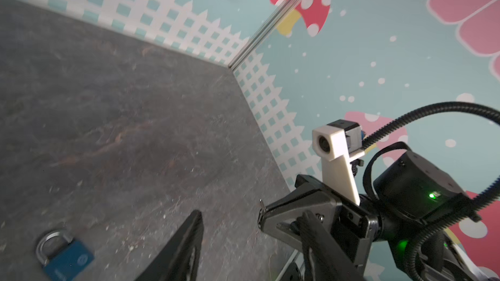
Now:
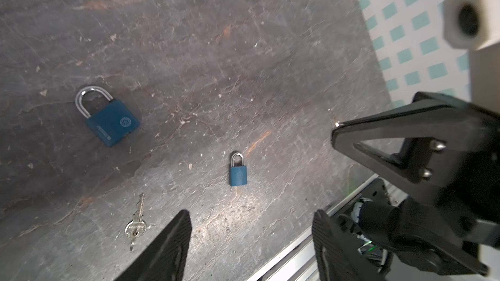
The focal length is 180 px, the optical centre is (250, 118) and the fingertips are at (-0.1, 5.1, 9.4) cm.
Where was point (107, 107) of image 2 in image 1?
[67, 249]
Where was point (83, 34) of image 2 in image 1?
[53, 185]
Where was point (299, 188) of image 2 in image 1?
out of view
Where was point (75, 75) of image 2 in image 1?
[38, 223]
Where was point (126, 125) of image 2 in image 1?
[82, 263]
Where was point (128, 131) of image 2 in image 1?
[82, 268]
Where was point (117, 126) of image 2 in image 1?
[75, 265]
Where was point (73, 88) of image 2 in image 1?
[33, 237]
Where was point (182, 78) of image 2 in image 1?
[134, 207]
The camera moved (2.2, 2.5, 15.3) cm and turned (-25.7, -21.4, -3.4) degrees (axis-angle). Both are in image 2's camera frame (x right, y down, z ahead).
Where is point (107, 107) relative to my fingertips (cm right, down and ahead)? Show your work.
Match in image 1: (67, 249)
Lens distortion: small
Corrected for the turn = (67, 249) rotated by (25.7, 21.4, 3.4) degrees = (182, 130)
Disparity in x = 182 - 107 = 75 px
Pixels from centre = 182 - 250 = -68 px
Depth = (focal length * move right - pixels from centre * move ahead) / disparity = (180 * 2.2 - (-68) * 15.3) / 75 = (396 - (-1040.4)) / 75 = 1436.4 / 75 = 19.2 cm
Right of the camera = (x - centre x) * depth / focal length = (107 - 250) * 19.2 / 180 = -15.3 cm
Down from the camera = (y - centre y) * depth / focal length = (107 - 118) * 19.2 / 180 = -1.2 cm
From the fingertips = (right, down, depth) - fingertips = (-15.3, -1.2, 19.2) - (-0.1, 5.1, 9.4) = (-15.2, -6.3, 9.8) cm
Between the fingers? no
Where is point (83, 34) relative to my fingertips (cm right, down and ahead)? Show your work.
Match in image 1: (53, 185)
Lens distortion: small
Corrected for the turn = (53, 185) rotated by (25.7, 21.4, 3.4) degrees = (165, 88)
Disparity in x = 165 - 83 = 82 px
Pixels from centre = 165 - 250 = -85 px
Depth = (focal length * move right - pixels from centre * move ahead) / disparity = (180 * 2.2 - (-85) * 15.3) / 82 = (396 - (-1300.5)) / 82 = 1696.5 / 82 = 20.7 cm
Right of the camera: about -19.3 cm
Down from the camera: about -9.0 cm
From the fingertips = (right, down, depth) - fingertips = (-19.3, -9.0, 20.7) - (-0.1, 5.1, 9.4) = (-19.2, -14.1, 11.3) cm
Between the fingers? no
